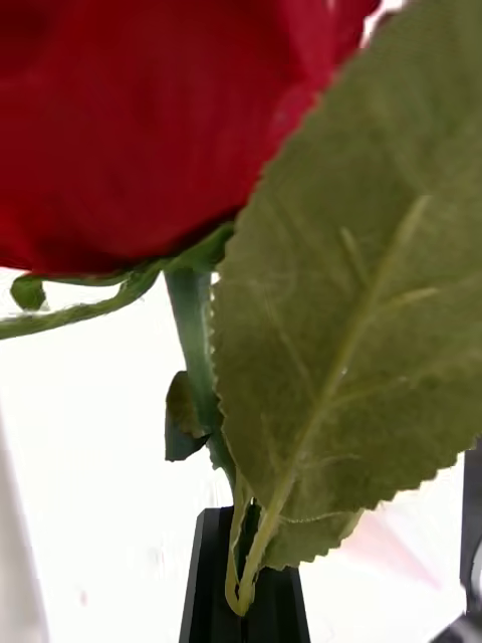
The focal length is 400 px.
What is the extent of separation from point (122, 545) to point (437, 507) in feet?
0.759

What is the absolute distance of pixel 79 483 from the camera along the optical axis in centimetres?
25.3

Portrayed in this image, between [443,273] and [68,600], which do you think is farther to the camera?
[68,600]

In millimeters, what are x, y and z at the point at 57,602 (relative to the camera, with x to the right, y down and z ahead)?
(-117, 184, 257)

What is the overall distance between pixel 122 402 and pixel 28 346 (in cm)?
6.7

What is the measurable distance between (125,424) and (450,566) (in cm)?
25.9

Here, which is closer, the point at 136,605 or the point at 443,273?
the point at 443,273

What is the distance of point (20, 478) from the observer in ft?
0.779

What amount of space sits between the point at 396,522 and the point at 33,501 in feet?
0.899

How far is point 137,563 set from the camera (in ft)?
0.905

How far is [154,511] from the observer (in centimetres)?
27.9

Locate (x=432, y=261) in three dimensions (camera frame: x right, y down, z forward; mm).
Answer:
(27, -8, 54)

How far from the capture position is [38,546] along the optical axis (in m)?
0.247

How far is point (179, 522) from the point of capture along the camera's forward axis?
11.44 inches

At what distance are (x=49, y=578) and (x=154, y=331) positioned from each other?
173 mm

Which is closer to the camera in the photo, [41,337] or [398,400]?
[398,400]

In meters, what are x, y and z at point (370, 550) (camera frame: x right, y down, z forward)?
(0.111, 0.189, 0.325)

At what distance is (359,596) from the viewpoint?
0.292 m

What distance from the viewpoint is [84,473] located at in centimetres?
25.3

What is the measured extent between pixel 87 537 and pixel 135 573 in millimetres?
47

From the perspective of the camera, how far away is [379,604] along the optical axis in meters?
0.284

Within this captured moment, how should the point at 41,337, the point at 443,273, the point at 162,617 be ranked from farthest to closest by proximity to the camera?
the point at 162,617 > the point at 41,337 > the point at 443,273

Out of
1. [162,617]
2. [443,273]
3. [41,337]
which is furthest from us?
[162,617]
